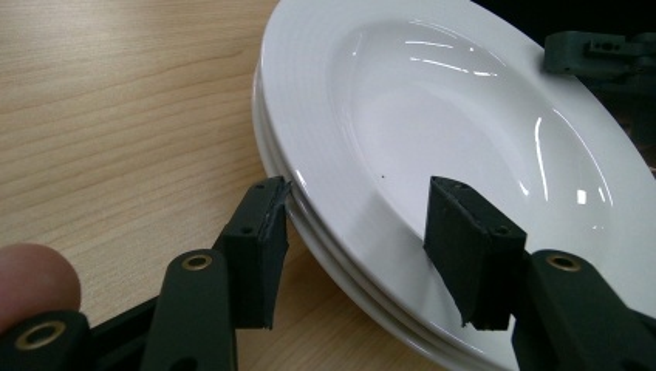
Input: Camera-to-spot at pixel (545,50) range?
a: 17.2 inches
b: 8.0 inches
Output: b
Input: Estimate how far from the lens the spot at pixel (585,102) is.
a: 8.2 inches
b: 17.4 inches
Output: a
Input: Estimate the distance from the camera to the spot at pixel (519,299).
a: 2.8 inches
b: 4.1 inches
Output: a
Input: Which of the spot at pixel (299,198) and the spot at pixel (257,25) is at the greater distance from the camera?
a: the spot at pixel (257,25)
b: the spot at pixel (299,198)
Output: a
